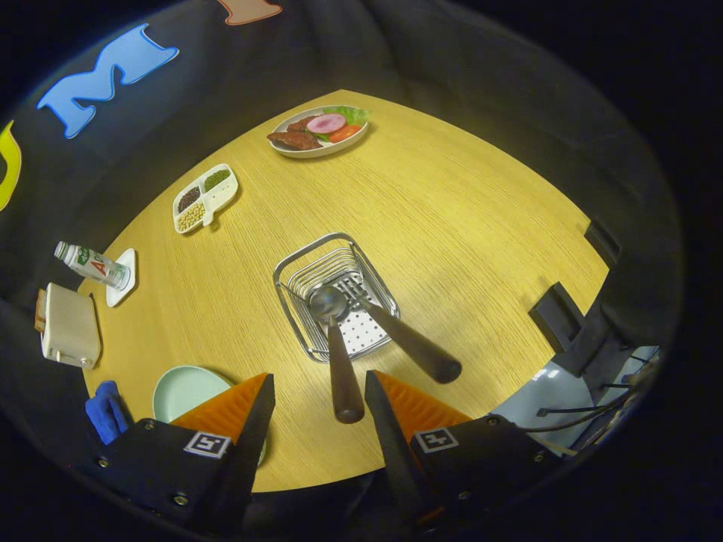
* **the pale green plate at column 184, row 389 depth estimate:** 10 inches
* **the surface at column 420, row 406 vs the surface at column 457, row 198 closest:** the surface at column 420, row 406
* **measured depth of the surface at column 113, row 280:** 13 inches
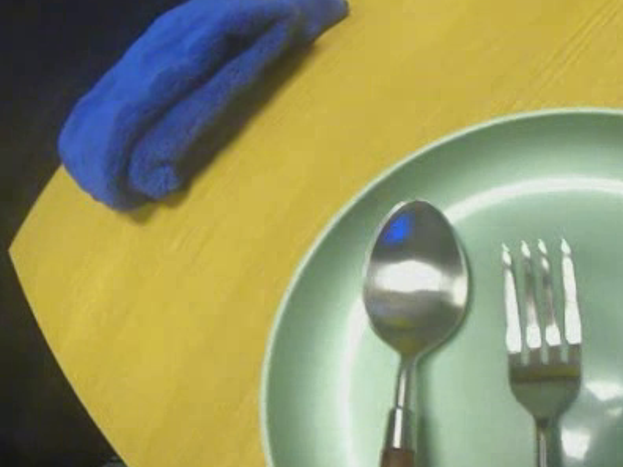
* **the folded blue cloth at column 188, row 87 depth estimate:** 11 inches
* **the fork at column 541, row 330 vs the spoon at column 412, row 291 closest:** the fork
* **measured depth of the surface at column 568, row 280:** 6 inches
